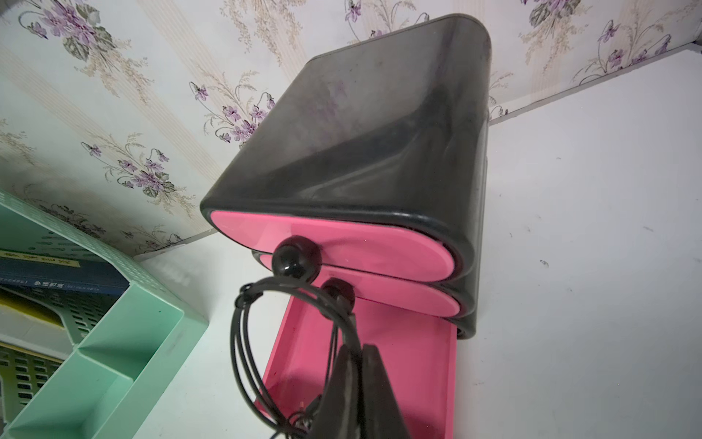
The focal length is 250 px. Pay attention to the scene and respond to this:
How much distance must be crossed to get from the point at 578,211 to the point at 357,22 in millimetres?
326

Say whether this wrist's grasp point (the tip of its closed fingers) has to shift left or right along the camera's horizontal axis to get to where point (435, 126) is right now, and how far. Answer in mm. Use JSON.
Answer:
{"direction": "right", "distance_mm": 45}

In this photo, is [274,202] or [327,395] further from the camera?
[274,202]

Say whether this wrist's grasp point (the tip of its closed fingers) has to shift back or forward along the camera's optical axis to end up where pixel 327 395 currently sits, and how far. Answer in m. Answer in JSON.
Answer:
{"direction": "back", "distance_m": 0.024}

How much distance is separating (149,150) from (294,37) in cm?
29.0

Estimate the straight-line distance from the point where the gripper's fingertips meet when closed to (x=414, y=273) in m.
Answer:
0.059

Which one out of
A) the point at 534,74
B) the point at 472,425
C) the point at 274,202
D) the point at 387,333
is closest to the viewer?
the point at 274,202

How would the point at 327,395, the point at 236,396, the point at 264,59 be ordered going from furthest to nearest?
the point at 264,59
the point at 236,396
the point at 327,395

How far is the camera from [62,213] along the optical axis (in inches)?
18.18

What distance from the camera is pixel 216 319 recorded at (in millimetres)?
350

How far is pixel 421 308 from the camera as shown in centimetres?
18.4

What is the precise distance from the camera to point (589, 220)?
24.9 centimetres

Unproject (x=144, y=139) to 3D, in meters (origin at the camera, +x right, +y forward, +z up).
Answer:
(-0.327, 0.385, 0.114)

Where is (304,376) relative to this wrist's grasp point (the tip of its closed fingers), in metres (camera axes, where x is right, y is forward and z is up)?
(-0.051, 0.160, -0.102)

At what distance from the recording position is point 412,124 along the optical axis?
138 millimetres

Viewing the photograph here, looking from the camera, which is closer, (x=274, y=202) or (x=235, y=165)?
(x=274, y=202)

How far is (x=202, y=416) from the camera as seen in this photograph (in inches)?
10.99

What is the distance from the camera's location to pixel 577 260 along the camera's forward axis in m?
0.233

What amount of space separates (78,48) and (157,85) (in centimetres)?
8.2

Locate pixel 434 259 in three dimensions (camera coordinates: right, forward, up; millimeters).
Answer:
(39, 119, -19)

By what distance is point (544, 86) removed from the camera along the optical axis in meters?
0.382

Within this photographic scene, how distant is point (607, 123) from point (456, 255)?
13.74 inches

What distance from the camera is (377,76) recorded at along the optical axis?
0.601ft

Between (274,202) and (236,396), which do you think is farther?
(236,396)

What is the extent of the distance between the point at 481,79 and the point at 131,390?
45.9cm

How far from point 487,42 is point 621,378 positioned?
0.841ft

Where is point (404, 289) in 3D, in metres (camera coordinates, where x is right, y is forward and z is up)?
(0.035, 0.166, -0.045)
